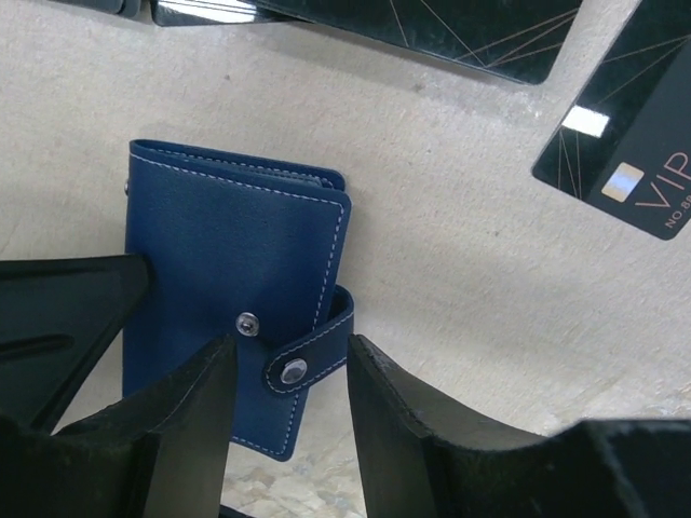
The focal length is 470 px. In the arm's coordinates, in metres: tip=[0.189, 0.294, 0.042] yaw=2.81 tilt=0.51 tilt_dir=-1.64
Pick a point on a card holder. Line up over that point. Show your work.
Card holder: at (235, 216)
Spot straight below the gripper: (291, 348)
Gap right in the picture ≈ -0.020 m
Gap up in the picture ≈ 0.040 m
Picture right, in the arm's axes = (cos(yaw), sin(yaw)) = (cos(2.81), sin(2.81)) = (-0.946, 0.326)
Picture up, in the arm's axes = (-sin(yaw), cos(yaw)) = (-0.326, -0.946)
Move = gap right × picture right + gap up × picture up = -0.020 × (-0.946, 0.326) + 0.040 × (-0.326, -0.946) = (0.006, -0.044) m
Goal = tip + move = (0.189, 0.294) + (0.006, -0.044) = (0.195, 0.250) m
Length of the move = √(0.006² + (-0.044)²) = 0.044 m
Lined up before the move (within 0.02 m)? 0.044 ≥ 0.02, so no
